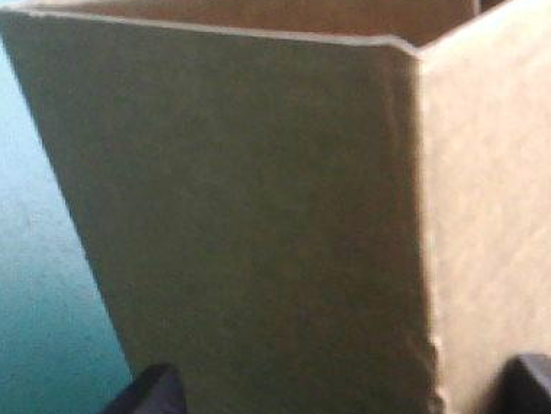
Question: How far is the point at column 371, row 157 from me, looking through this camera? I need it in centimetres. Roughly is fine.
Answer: 9 cm.

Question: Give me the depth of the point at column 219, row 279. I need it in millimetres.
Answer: The point at column 219, row 279 sits about 126 mm away.

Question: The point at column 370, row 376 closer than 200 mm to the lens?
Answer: Yep.

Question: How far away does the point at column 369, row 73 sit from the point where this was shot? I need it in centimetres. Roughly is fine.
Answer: About 8 cm.

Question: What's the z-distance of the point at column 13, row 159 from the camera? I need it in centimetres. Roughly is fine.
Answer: That's 40 cm.

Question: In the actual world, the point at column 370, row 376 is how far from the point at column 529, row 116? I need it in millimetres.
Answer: 45 mm

